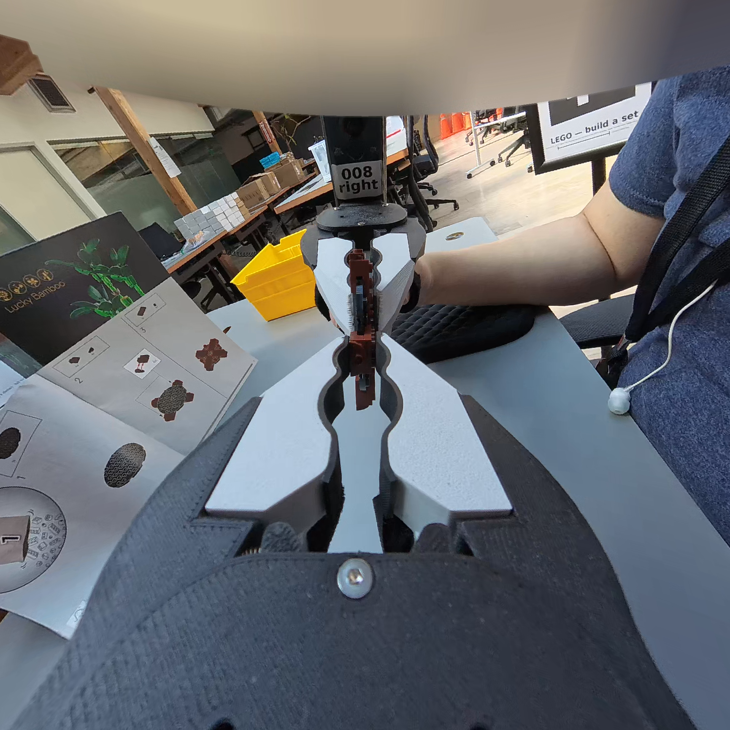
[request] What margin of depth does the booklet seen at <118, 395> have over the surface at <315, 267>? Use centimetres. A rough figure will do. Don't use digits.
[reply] Fifteen centimetres
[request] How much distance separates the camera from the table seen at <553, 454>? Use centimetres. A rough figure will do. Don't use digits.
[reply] Twenty-two centimetres
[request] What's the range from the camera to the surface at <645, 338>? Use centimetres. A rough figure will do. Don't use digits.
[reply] Twenty-four centimetres
